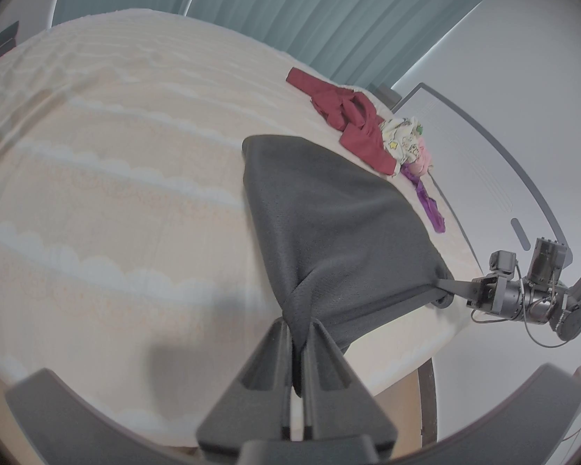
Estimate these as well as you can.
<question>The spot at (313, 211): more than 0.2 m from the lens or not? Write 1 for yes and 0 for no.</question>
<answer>0</answer>
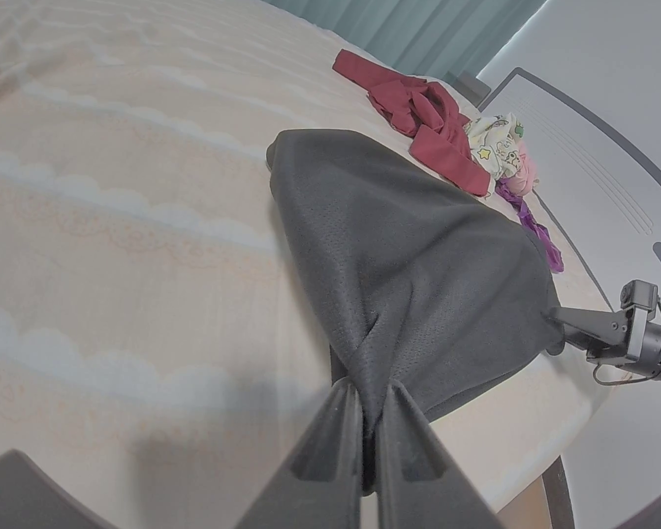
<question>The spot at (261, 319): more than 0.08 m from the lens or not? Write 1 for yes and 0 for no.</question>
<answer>1</answer>
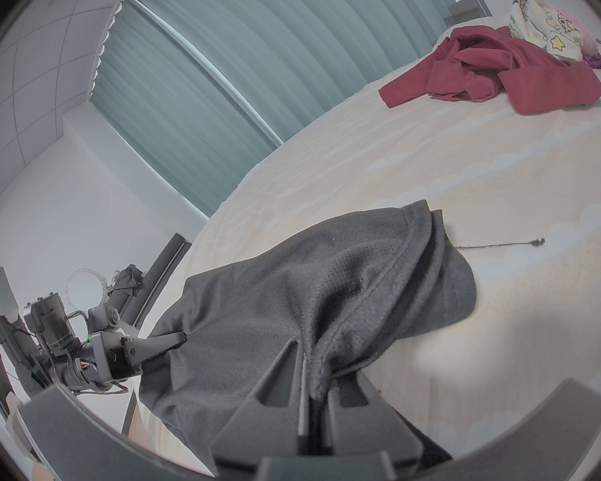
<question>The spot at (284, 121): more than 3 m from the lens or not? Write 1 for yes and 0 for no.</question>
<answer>0</answer>
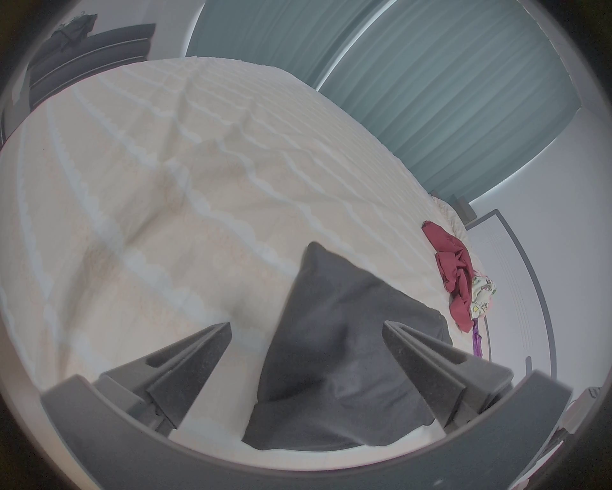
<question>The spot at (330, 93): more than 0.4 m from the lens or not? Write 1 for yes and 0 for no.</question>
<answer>1</answer>
